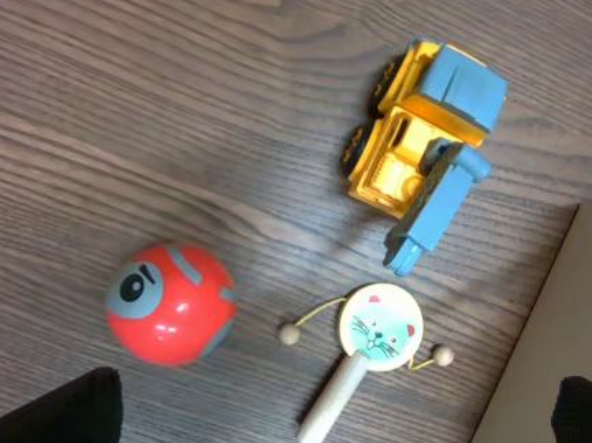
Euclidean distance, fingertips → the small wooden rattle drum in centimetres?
Approx. 16.8 centimetres

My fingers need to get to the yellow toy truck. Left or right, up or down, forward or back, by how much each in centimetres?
Right by 4.2 centimetres, up by 1.8 centimetres, forward by 14.5 centimetres

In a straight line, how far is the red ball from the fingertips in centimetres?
Approx. 12.7 centimetres

